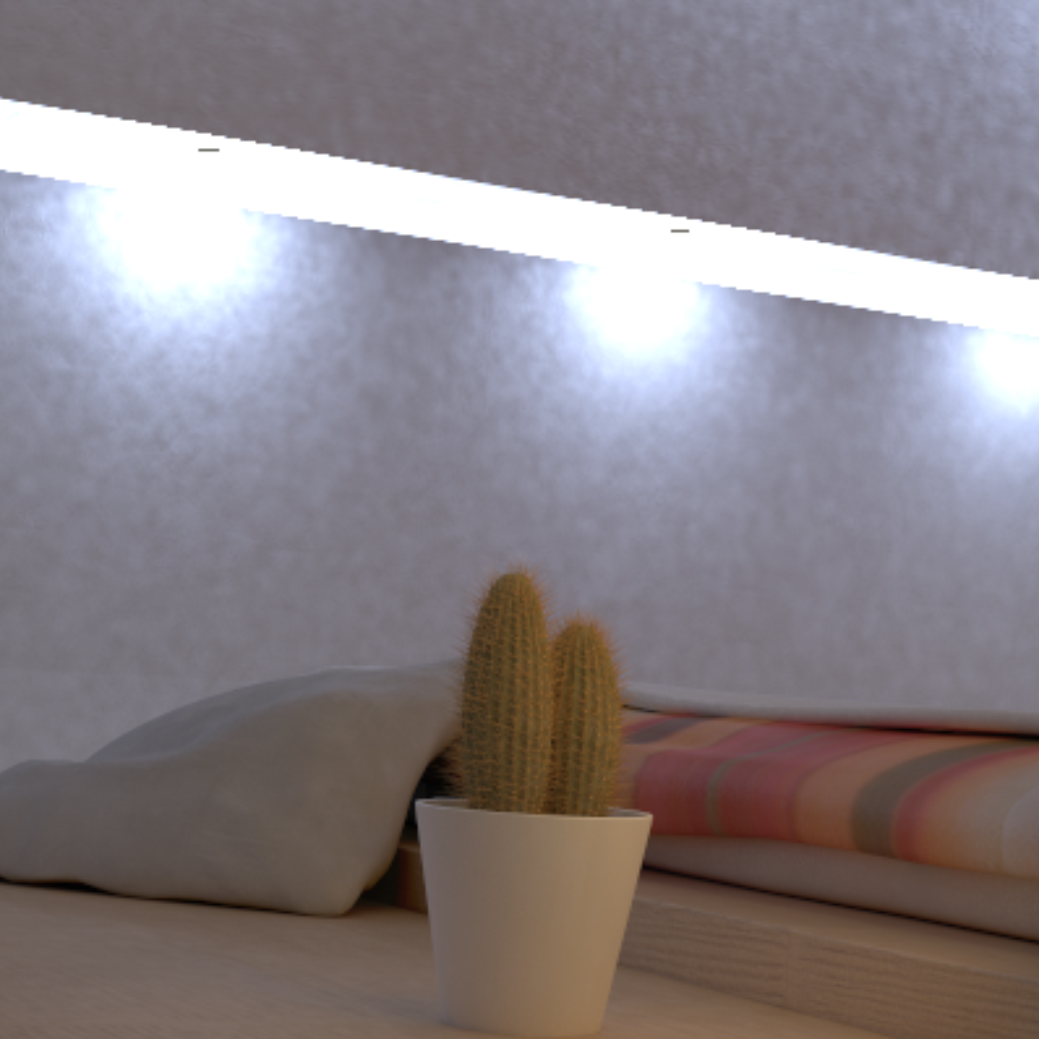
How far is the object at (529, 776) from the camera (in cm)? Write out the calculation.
Edge pixels: (590, 618), (484, 1032)
Actual size ≈ 25.8 cm
Size in pixels = √((590 - 484)² + (1032 - 618)²) = 427 px
Focal length ≈ 2320 px
Depth = focal length · actual size / size in pixels = 2320 · 25.8 / 427 = 140.2 cm
